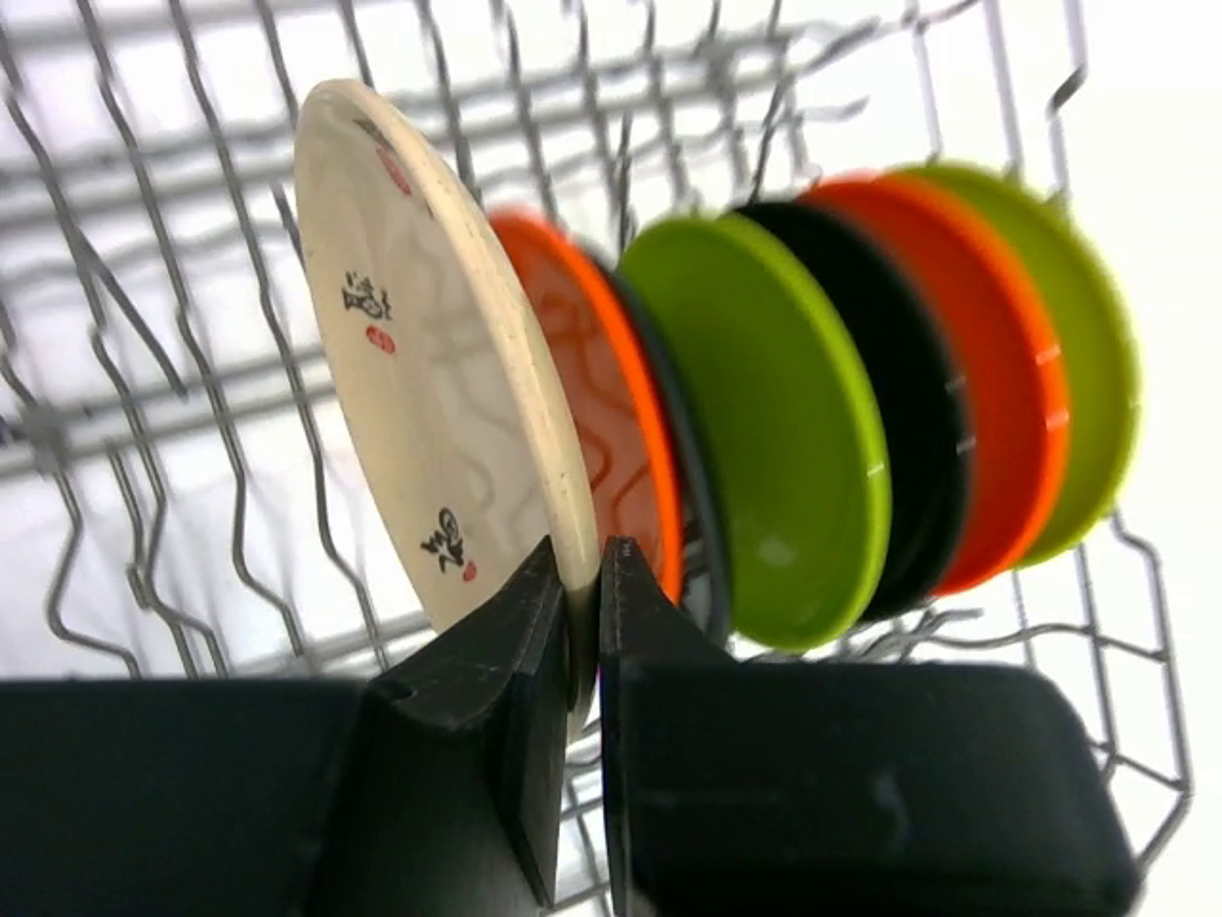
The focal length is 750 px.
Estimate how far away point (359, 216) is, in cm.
17.7
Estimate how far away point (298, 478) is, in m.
0.287
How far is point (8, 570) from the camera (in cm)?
26.6
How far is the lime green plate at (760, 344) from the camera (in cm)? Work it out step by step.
Actual size: about 12.4 cm
Edge pixels: (711, 219), (843, 631)
Size in the image = sqrt((843 - 711)^2 + (631 - 219)^2) = 433 px
Distance = focal length * actual size / size in the image = 750 * 12.4 / 433 = 21.5 cm
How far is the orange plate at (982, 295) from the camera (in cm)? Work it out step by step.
Actual size: about 11.9 cm
Edge pixels: (897, 176), (1024, 551)
Size in the image = sqrt((1024 - 897)^2 + (551 - 176)^2) = 396 px
Distance = focal length * actual size / size in the image = 750 * 11.9 / 396 = 22.5 cm
